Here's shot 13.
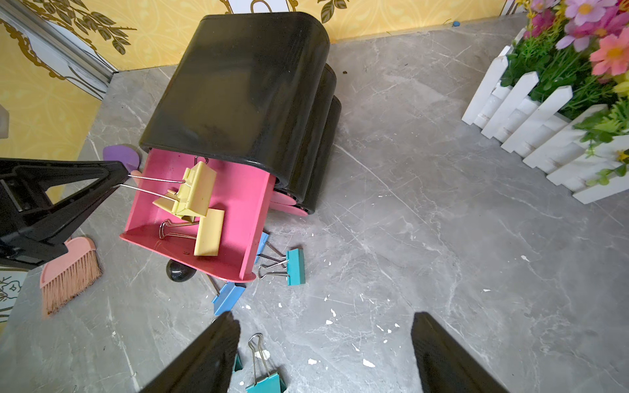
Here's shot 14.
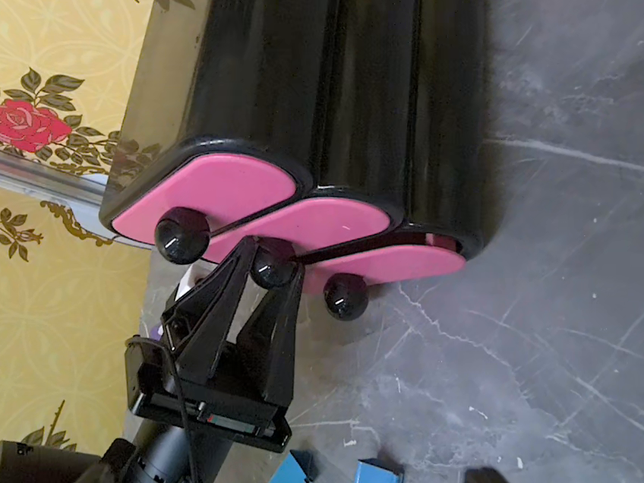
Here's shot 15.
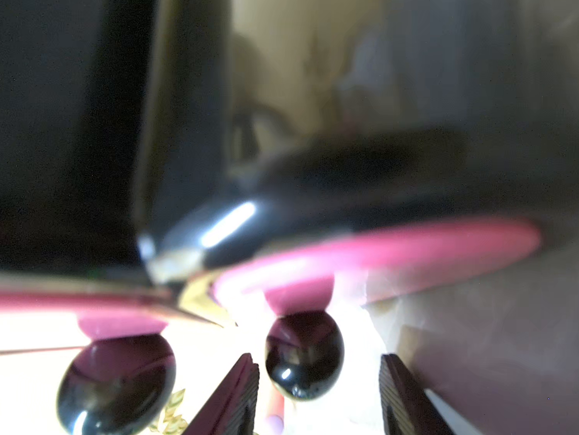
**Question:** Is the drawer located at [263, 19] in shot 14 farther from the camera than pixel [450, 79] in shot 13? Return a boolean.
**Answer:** false

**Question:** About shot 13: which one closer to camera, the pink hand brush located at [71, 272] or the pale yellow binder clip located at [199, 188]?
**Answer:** the pale yellow binder clip

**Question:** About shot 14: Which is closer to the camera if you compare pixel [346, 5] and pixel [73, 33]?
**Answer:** pixel [346, 5]

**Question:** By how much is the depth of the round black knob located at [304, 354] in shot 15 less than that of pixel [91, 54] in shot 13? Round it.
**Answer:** 52 cm

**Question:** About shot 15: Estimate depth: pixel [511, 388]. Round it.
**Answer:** approx. 5 cm

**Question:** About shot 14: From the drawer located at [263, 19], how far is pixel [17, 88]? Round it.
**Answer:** approx. 59 cm

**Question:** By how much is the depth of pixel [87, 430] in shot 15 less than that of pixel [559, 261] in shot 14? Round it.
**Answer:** 19 cm

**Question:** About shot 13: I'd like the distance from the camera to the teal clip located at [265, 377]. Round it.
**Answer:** approx. 32 cm

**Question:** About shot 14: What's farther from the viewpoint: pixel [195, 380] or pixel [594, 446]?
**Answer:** pixel [195, 380]

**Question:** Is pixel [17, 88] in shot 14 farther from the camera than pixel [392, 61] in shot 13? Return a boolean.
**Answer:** true

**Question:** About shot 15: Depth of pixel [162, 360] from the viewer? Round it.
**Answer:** approx. 9 cm

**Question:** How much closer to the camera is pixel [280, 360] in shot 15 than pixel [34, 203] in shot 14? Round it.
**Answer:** 72 cm

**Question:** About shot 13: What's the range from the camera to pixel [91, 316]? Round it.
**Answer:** approx. 40 cm

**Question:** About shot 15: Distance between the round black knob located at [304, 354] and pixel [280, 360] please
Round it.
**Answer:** approx. 1 cm

